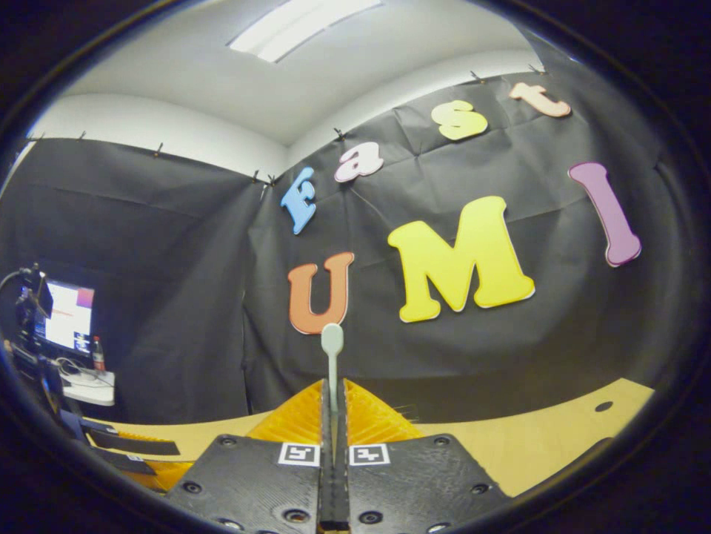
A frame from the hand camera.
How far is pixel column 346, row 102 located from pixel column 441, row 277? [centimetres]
I'd say 239.3 centimeters.
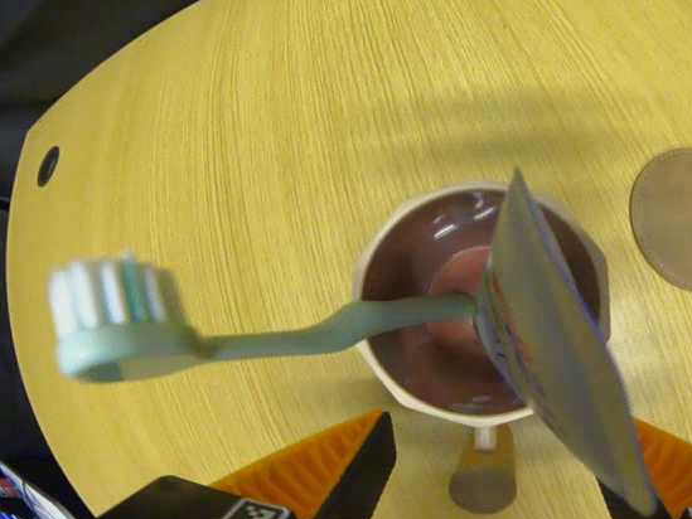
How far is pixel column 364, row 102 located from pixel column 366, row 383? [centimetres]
I'd say 23.5 centimeters.
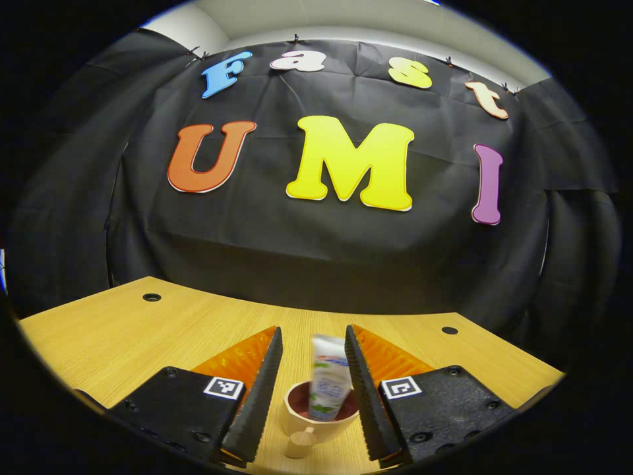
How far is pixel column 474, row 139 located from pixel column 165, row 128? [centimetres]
I'd say 117.6 centimeters.
